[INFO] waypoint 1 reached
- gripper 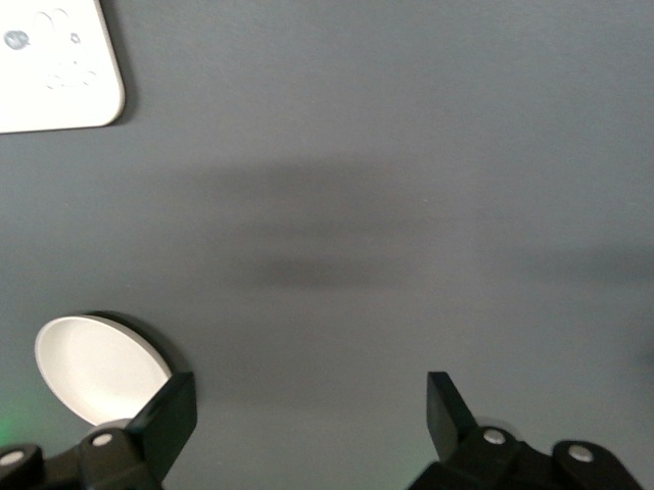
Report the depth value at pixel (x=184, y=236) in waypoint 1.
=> 414 millimetres
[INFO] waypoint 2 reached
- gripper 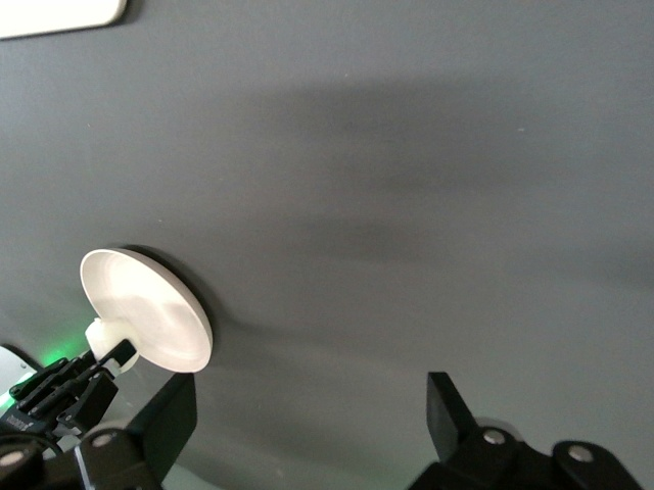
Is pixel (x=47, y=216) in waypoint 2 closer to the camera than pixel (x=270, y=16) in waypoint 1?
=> No
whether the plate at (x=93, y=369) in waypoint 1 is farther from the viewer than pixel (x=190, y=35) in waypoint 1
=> Yes
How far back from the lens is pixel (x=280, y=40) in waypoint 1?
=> 313 millimetres
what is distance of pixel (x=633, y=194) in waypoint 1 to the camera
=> 307 millimetres
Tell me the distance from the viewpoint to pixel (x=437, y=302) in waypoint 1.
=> 384 millimetres
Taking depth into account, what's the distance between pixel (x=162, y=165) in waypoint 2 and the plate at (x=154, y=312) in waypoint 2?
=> 231 millimetres
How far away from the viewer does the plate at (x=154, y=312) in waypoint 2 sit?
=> 517 millimetres
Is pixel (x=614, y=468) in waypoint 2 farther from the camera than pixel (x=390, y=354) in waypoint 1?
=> No
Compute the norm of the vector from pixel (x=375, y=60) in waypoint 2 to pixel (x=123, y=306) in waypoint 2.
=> 473 millimetres
